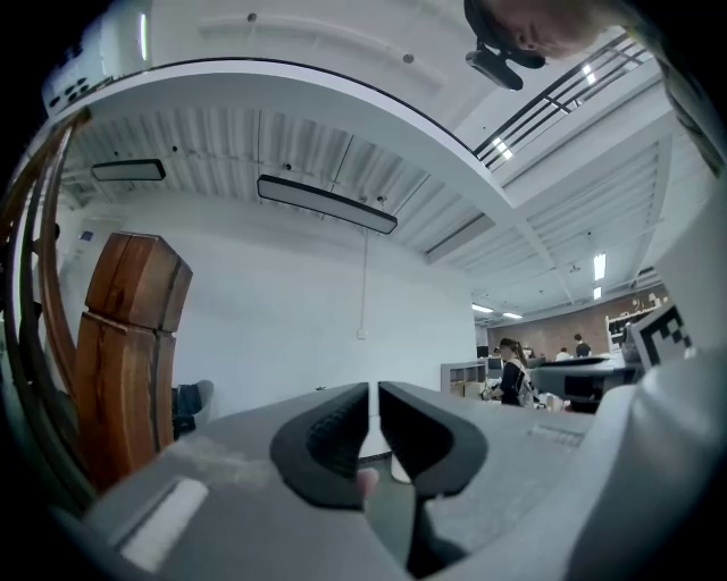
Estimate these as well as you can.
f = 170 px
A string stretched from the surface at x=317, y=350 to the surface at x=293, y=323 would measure 308 mm.
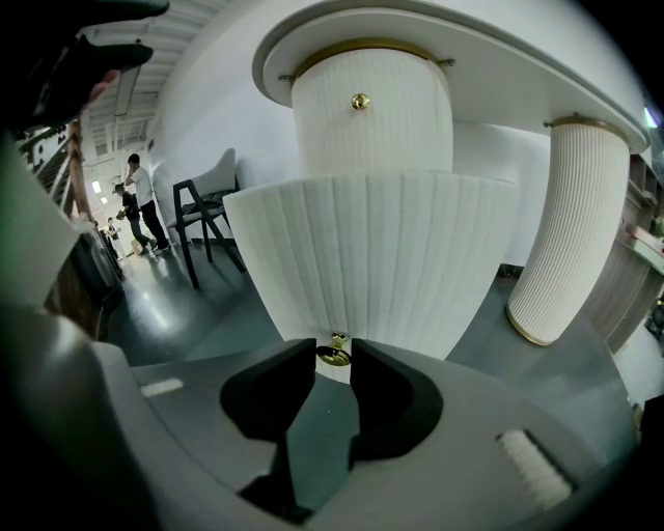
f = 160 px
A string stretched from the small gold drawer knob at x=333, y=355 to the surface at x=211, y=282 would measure 1083 mm.
